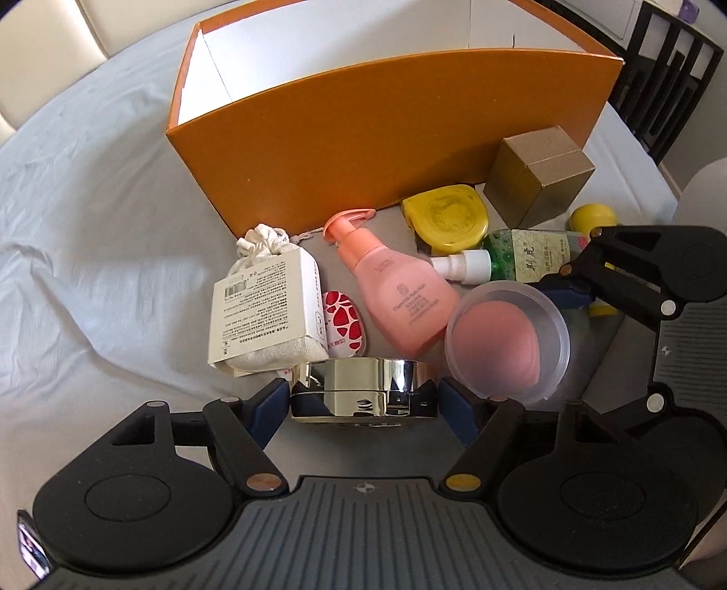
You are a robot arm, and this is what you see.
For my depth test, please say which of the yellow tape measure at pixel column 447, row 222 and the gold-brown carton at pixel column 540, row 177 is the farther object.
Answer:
The yellow tape measure sits farther back.
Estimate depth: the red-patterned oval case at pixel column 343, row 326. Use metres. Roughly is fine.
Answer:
Approximately 0.20 metres.
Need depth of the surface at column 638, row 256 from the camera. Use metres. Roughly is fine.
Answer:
Somewhere near 0.12 metres.
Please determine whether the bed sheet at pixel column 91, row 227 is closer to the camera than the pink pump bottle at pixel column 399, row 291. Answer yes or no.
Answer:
No
